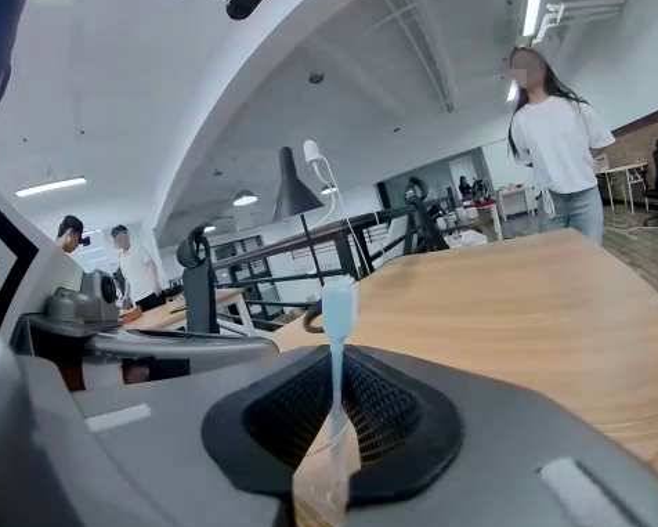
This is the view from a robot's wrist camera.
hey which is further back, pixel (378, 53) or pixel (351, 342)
Pixel (378, 53).
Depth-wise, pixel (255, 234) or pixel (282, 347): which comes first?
Pixel (282, 347).
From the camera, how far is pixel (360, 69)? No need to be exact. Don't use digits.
Two hundred forty-two centimetres.
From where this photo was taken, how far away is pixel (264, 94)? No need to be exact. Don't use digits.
Two hundred forty-eight centimetres.
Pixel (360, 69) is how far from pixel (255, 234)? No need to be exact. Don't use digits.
Four hundred nine centimetres.
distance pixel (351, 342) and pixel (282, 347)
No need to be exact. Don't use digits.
Seventeen centimetres.
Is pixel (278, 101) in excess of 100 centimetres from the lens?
Yes.
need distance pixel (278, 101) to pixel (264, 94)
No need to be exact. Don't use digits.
Thirty centimetres.
